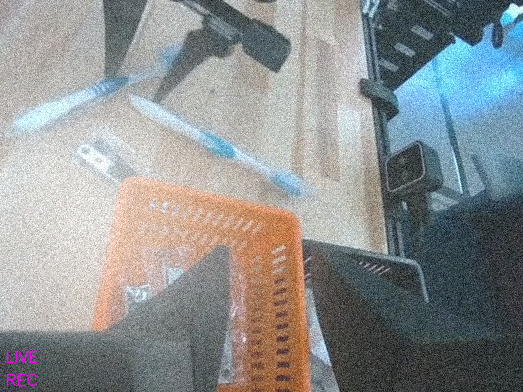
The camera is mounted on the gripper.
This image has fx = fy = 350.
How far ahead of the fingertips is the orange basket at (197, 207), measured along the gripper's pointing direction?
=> In the gripper's forward direction, the gap from the tips to the orange basket at (197, 207) measures 10.7 centimetres.
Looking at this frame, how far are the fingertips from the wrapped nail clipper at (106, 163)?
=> Distance from the claw tips to the wrapped nail clipper at (106, 163) is estimated at 18.6 centimetres.
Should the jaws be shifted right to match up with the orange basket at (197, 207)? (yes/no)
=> No.
